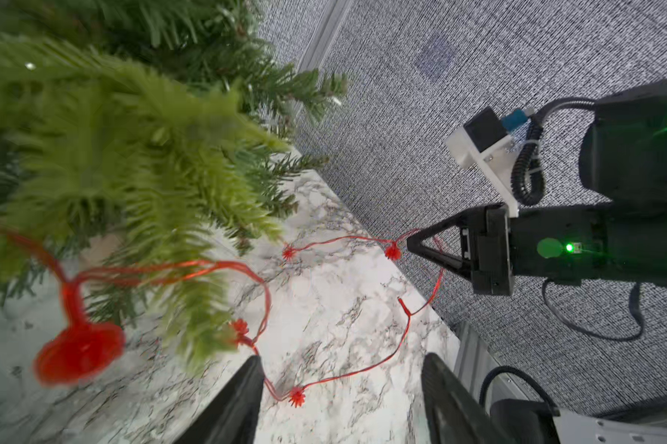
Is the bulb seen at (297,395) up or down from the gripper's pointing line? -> Down.
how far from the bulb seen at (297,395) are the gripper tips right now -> 9.8 in.
